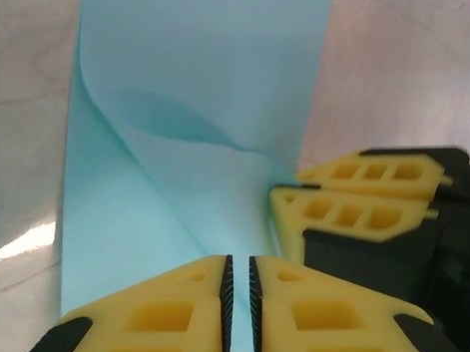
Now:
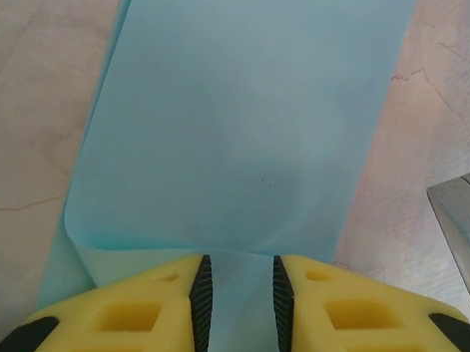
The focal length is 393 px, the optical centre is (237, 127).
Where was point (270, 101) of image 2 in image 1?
[208, 21]
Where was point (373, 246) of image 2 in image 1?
[341, 147]
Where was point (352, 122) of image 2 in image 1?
[295, 36]
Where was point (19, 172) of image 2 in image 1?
[18, 76]
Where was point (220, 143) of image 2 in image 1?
[167, 55]
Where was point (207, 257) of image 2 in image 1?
on the gripper
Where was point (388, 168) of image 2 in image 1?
[344, 77]
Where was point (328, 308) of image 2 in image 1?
on the gripper
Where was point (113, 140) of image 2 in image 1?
[80, 54]
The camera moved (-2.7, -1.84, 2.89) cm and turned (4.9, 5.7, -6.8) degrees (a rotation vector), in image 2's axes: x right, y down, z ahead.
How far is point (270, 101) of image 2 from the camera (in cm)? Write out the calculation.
In image 1: (208, 21)
Lens distortion: small
Corrected for the turn = (208, 21) rotated by (-4.9, -5.7, 6.8) degrees = (180, 50)
Shift in x = 180 - 270 = -90 px
Pixels from centre = 180 - 237 = -57 px
Depth = (focal length · move right - pixels from centre · move ahead) / shift = (393 · (-2.7) - (-57) · 2.89) / (-90) = (-1061.1 - (-164.73)) / (-90) = -896.37 / (-90) = 10.0 cm
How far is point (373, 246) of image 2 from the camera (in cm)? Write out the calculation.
In image 1: (341, 147)
Lens distortion: small
Corrected for the turn = (341, 147) rotated by (-4.9, -5.7, 6.8) degrees = (296, 190)
Shift in x = 296 - 373 = -77 px
Pixels from centre = 296 - 237 = 59 px
Depth = (focal length · move right - pixels from centre · move ahead) / shift = (393 · (-2.7) - 59 · 2.89) / (-77) = (-1061.1 - 170.51) / (-77) = -1231.61 / (-77) = 16.0 cm
